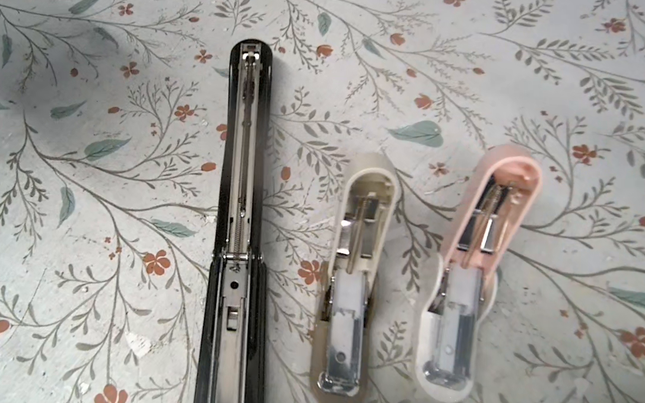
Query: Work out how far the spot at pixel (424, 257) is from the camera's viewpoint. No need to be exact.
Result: 24 cm.
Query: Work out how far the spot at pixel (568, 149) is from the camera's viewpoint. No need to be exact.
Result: 28 cm.
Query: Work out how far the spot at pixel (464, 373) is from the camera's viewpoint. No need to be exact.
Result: 19 cm.
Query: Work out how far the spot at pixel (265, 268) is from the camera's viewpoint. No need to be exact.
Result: 21 cm.
